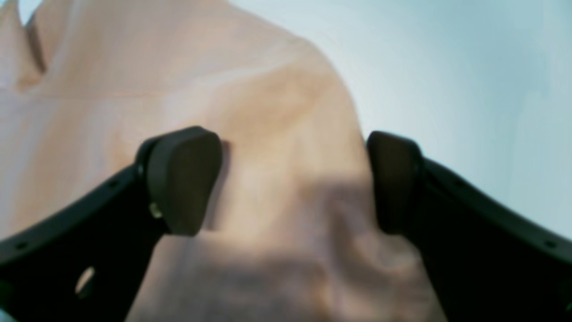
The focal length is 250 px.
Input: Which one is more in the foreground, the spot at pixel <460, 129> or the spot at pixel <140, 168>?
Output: spot at pixel <140, 168>
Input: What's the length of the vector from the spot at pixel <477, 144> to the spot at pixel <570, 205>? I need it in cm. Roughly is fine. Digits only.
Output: 5
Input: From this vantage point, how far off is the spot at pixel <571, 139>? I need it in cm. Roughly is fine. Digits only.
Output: 12
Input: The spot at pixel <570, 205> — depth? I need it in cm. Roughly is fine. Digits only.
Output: 11
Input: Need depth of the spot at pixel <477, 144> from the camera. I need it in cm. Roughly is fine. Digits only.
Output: 13
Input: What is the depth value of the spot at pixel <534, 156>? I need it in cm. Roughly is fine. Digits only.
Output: 12
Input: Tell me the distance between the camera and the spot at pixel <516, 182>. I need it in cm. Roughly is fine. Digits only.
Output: 12
